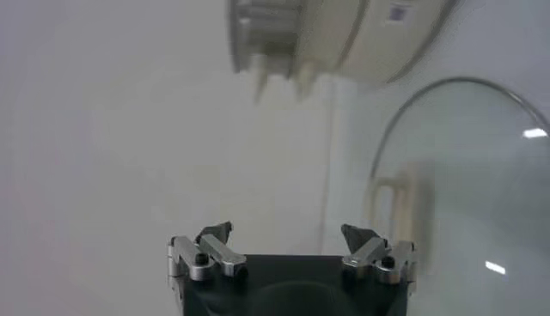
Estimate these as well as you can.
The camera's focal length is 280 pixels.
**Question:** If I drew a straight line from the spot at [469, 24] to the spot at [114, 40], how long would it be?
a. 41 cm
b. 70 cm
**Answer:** b

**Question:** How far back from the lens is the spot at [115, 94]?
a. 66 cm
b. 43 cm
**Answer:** a

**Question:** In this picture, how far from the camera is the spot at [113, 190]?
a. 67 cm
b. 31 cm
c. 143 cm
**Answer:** a

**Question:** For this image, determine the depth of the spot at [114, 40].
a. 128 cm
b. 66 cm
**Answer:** b

